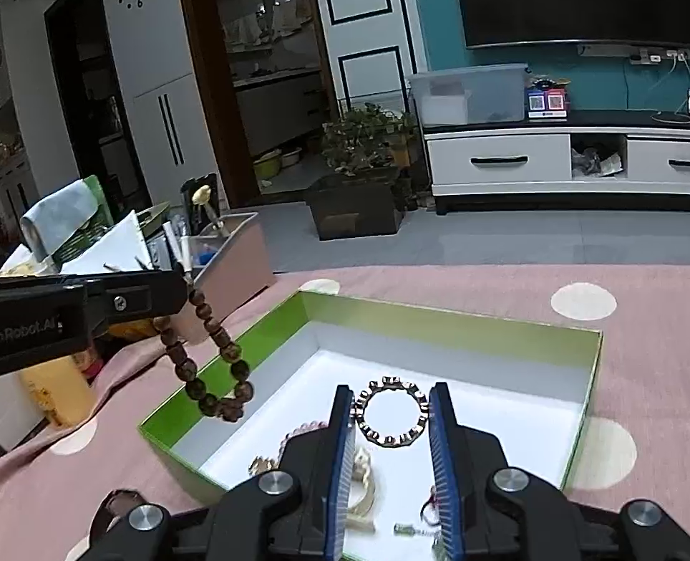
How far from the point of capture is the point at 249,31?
3804 mm

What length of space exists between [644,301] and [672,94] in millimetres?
1783

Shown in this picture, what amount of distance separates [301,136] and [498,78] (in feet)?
8.27

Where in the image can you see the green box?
[586,393]

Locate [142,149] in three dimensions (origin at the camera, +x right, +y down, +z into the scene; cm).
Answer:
(-151.4, -95.7, 292.1)

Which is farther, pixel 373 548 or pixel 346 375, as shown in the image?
pixel 346 375

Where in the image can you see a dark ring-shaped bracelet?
[390, 414]

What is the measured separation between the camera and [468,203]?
1862 millimetres

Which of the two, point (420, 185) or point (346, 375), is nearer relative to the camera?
point (346, 375)

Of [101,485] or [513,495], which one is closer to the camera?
[513,495]

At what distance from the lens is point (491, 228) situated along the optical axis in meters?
1.71

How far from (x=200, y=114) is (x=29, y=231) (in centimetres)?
228.6

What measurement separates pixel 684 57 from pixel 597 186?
79.0 cm

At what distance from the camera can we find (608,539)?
0.06 m

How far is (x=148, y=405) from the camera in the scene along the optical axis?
1.413ft

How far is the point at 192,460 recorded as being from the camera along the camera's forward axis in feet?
1.08

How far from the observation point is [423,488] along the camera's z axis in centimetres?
27.7

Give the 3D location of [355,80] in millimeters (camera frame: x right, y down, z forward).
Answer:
(33, -1002, 2060)

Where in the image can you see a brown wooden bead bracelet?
(207, 361)

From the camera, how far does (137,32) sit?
243.9 cm
